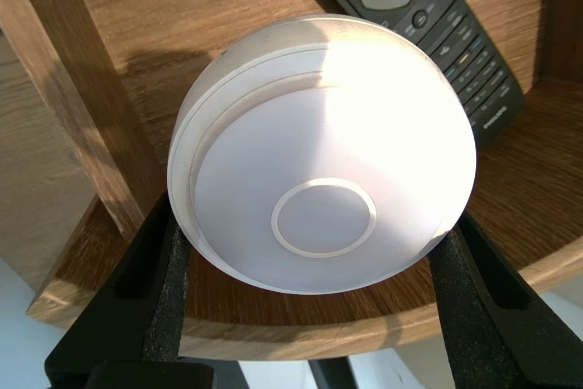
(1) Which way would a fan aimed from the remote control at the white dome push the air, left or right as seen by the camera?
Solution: left
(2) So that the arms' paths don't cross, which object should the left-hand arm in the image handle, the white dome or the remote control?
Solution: the white dome
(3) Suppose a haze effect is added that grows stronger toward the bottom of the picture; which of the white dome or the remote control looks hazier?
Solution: the white dome
